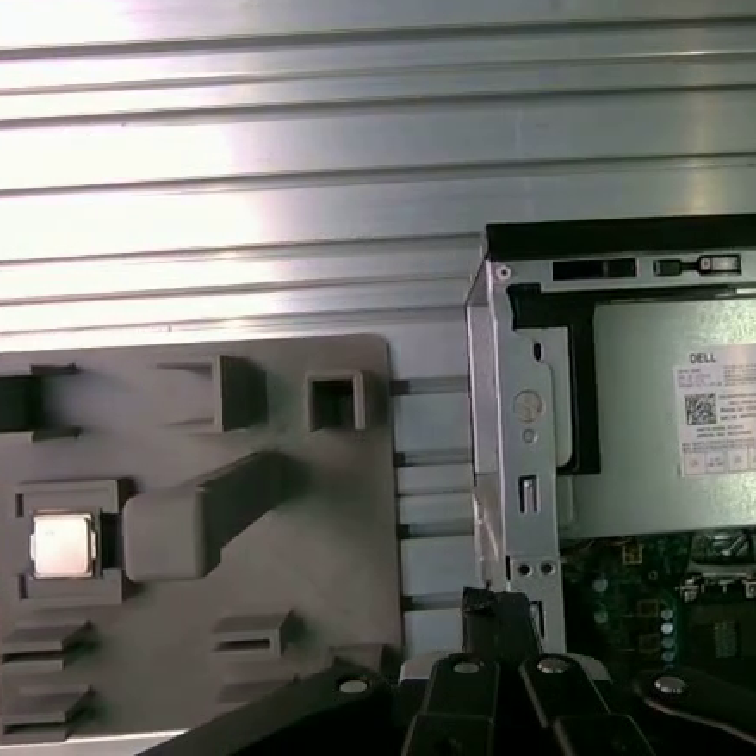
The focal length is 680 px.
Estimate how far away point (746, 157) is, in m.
0.391
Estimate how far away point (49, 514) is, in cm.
35.6
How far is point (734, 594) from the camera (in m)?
0.361
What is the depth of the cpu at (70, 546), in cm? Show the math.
Physical span ≈ 3.4 cm
Opposite edges: (31, 546), (97, 546)
Span in the image = 97 - 31 = 66 px
Depth = focal length · physical span / span in the image = 680 · 3.4 / 66 = 35.0 cm
